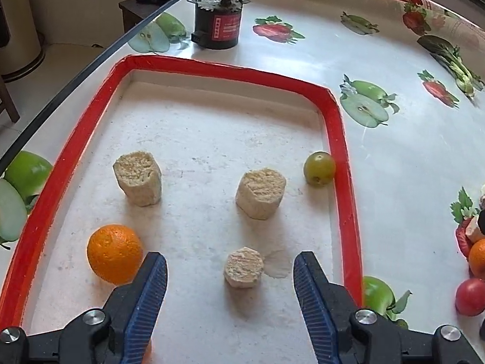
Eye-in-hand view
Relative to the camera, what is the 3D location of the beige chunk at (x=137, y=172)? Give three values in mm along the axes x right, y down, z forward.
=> (-58, -5, 183)
